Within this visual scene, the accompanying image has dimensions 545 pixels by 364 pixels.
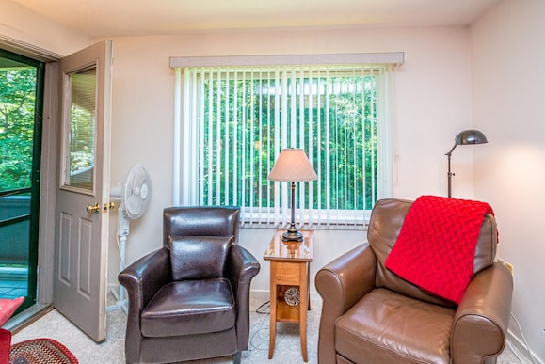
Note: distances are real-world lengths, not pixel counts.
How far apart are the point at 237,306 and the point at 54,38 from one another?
2492mm

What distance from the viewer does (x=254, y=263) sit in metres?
1.63

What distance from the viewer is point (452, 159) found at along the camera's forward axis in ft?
7.59

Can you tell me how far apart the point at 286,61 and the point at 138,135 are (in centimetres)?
149

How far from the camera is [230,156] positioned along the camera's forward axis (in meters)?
2.41

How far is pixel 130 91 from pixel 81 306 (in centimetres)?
183

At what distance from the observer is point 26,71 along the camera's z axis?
6.97 feet

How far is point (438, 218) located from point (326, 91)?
52.6 inches

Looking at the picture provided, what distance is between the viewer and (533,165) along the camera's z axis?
5.61ft

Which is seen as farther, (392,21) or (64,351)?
(392,21)

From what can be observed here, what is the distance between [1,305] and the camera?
1004 mm

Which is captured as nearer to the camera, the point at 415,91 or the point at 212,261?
the point at 212,261

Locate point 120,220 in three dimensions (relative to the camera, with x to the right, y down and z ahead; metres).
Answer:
(-1.20, 0.31, 2.16)

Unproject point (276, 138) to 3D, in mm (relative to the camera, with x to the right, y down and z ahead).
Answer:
(33, -375, 2379)

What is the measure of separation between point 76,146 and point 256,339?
6.53 feet

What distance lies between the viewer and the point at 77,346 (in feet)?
5.90

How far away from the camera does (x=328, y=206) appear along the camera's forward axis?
2344 millimetres

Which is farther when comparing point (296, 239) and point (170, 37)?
point (170, 37)

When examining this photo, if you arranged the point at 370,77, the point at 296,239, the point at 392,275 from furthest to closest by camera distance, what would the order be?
the point at 370,77 → the point at 296,239 → the point at 392,275

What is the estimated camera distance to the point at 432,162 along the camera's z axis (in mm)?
2341

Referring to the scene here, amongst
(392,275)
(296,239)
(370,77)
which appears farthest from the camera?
(370,77)

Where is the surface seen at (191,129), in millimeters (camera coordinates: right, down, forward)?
(-722, -469, 2439)

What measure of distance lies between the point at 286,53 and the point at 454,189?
185 cm
